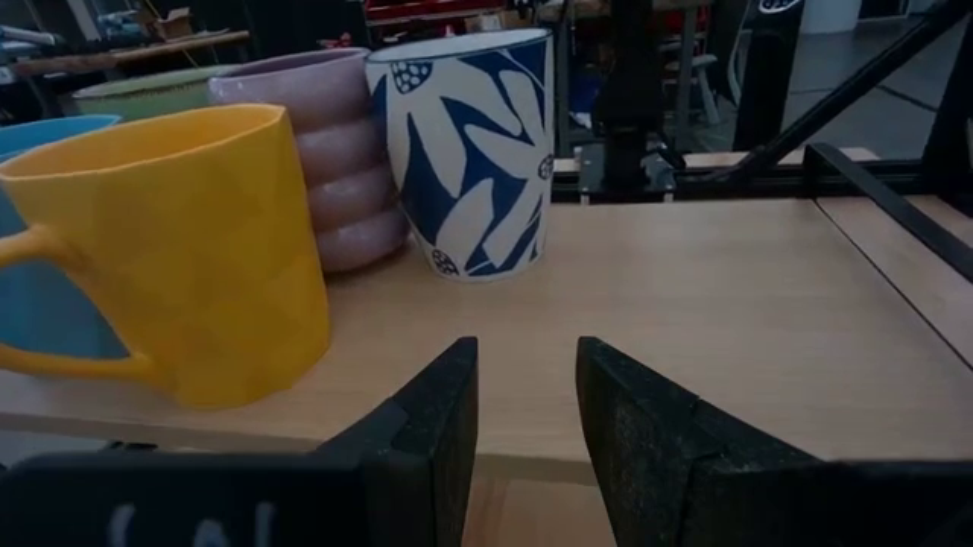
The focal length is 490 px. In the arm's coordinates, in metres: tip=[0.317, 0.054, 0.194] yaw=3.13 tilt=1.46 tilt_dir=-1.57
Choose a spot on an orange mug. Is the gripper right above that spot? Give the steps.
Orange mug: pixel (184, 249)
Going straight down, the gripper lands at: (547, 513)
Error right in the picture ≈ -0.106 m
Error up in the picture ≈ 0.053 m
Picture right, in the arm's axes = (cos(yaw), sin(yaw)) = (cos(3.13), sin(3.13)) = (-1.000, 0.012)
Picture up, in the arm's axes = (-sin(yaw), cos(yaw)) = (-0.012, -1.000)
Move = error right × picture right + error up × picture up = -0.106 × (-1.000, 0.012) + 0.053 × (-0.012, -1.000) = (0.105, -0.054) m
Goal = tip + move = (0.317, 0.054) + (0.105, -0.054) = (0.422, 0.000) m
Length of the move = √(0.105² + (-0.054)²) = 0.118 m
Lined up (within 0.02 m)? 0.118 ≥ 0.02, so no
